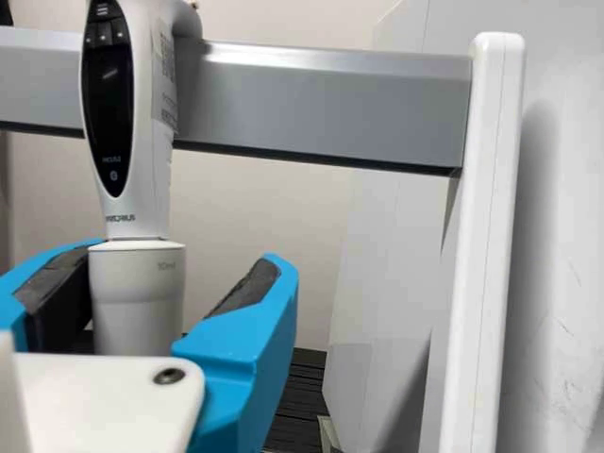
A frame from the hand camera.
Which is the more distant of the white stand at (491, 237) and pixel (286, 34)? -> pixel (286, 34)
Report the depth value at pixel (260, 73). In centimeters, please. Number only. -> 18.4
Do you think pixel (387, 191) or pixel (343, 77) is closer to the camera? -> pixel (343, 77)
